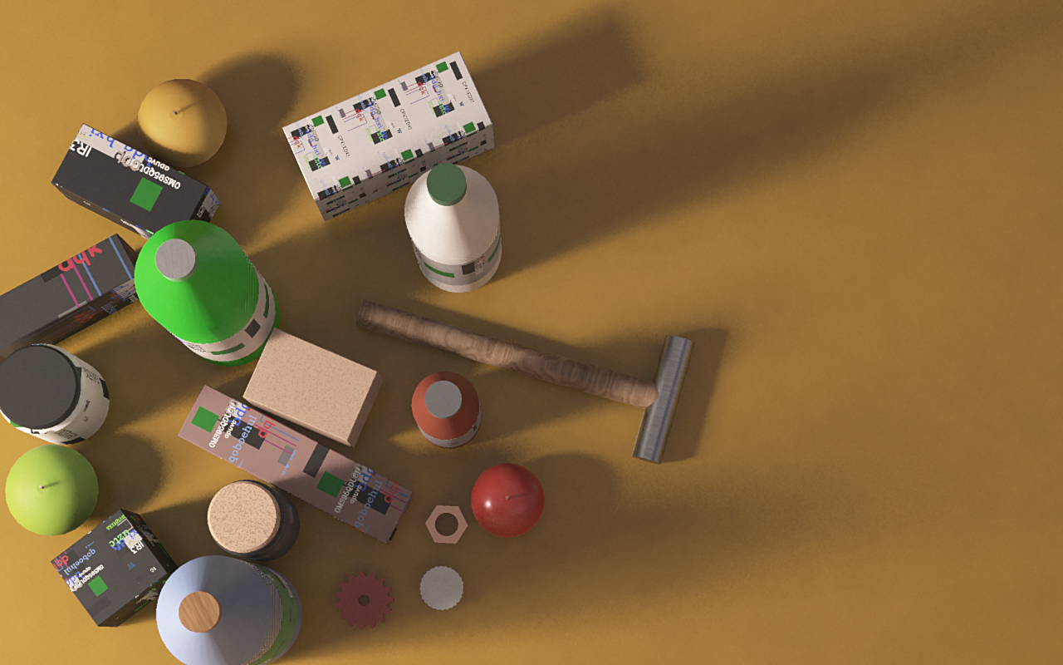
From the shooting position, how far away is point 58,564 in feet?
6.102

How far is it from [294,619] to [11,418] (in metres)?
0.288

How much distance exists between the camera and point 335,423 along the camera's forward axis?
1.895 metres

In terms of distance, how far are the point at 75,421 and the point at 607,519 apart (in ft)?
1.523

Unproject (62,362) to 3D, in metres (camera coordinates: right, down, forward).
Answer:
(-0.386, 0.025, 1.844)

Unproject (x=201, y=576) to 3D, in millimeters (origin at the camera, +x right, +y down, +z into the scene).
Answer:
(-249, 184, 1687)

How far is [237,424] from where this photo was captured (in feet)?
6.326

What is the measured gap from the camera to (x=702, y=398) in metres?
1.970

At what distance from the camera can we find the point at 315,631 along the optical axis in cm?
194.2

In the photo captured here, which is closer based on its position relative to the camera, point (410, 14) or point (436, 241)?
point (436, 241)

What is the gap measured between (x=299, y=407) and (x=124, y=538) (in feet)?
0.593

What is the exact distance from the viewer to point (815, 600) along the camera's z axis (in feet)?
6.385

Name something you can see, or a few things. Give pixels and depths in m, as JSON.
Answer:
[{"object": "bottle", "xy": [207, 293], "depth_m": 1.713}, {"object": "cap", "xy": [442, 588], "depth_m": 1.932}]

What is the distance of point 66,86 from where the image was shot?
200.7cm

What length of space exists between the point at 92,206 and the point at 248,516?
329 millimetres

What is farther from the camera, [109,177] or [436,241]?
[109,177]

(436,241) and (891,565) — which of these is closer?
(436,241)

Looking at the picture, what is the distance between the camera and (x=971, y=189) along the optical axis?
199.5cm
